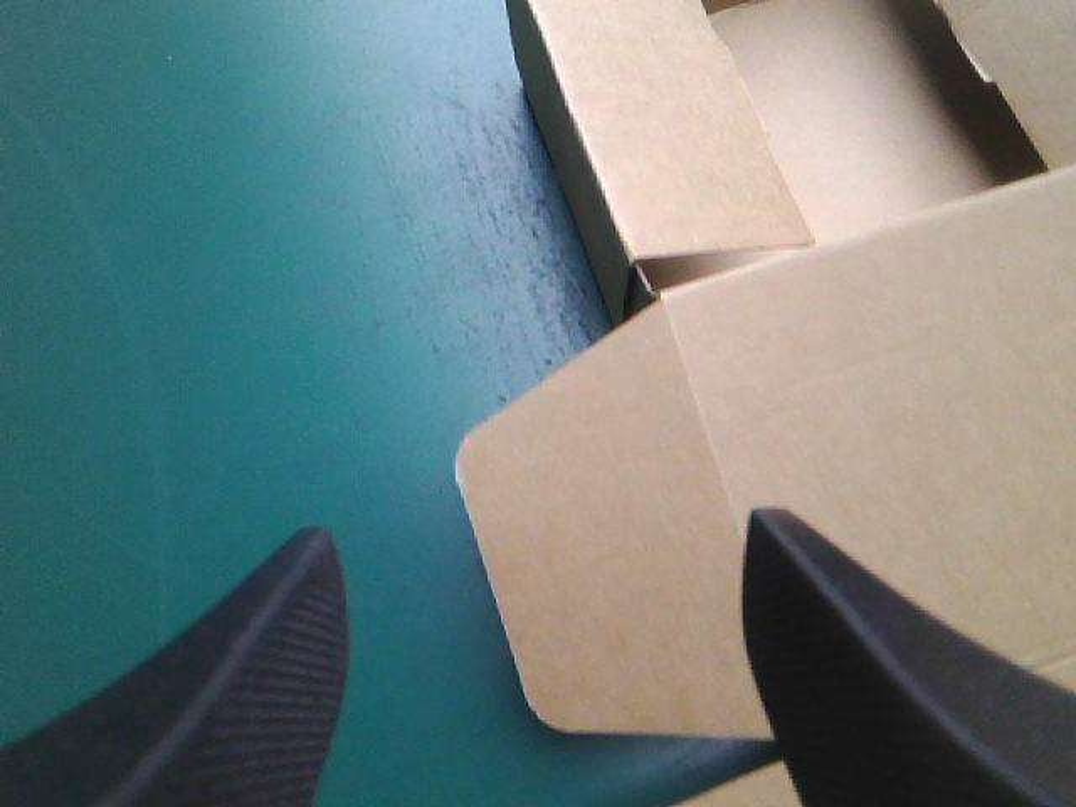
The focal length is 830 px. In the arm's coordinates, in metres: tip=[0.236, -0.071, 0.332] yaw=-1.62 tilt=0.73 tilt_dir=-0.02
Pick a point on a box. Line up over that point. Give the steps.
Box: at (843, 143)
Going straight down, the gripper lands at: (554, 649)
Gap right in the image ≈ 0.162 m
Gap up in the image ≈ 0.250 m
Image right, in the arm's axes = (cos(yaw), sin(yaw)) = (cos(-1.62), sin(-1.62)) = (-0.049, -0.999)
Image up, in the arm's axes = (-sin(yaw), cos(yaw)) = (0.999, -0.049)
Move = gap right · image right + gap up · image up = 0.162 · (-0.049, -0.999) + 0.250 · (0.999, -0.049) = (0.242, -0.174) m
Goal = tip + move = (0.236, -0.071) + (0.242, -0.174) = (0.478, -0.245) m
Distance to move = √(0.242² + (-0.174)²) = 0.298 m
Lined up before the move (within 0.02 m)? 0.298 ≥ 0.02, so no
